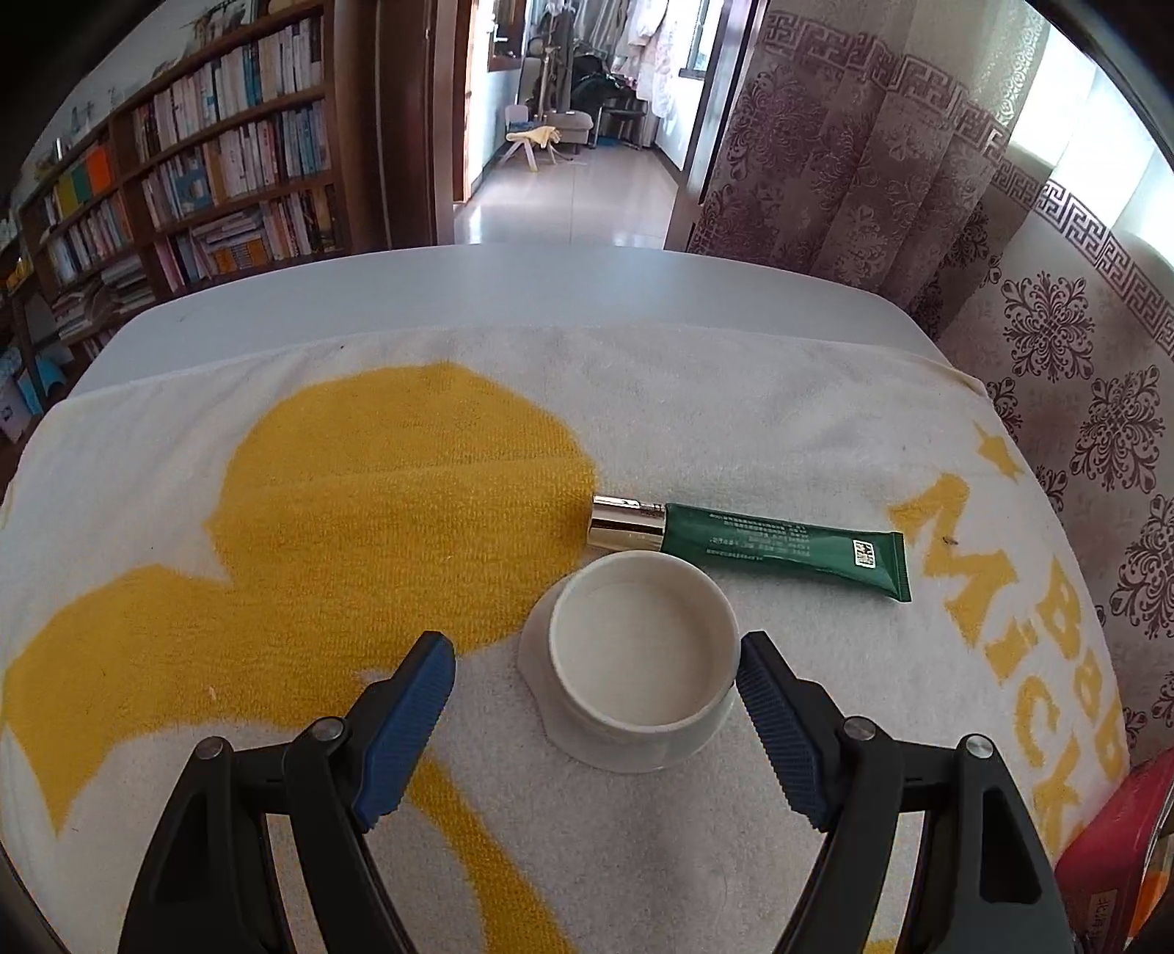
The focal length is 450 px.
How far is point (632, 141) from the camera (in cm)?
305.6
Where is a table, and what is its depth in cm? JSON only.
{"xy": [514, 287], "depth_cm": 24.6}
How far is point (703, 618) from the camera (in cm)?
11.8
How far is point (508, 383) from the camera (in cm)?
18.8
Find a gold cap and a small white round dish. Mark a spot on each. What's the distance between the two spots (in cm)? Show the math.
Gold cap: pixel (627, 524), depth: about 13.7 cm
Small white round dish: pixel (644, 654), depth: about 11.4 cm
Gap across the image: about 3.4 cm
Depth gap = 13.7 - 11.4 = 2.3 cm
Distance = sqrt(gap across the image^2 + depth gap^2) = sqrt(3.4^2 + 2.3^2) = 4.1 cm
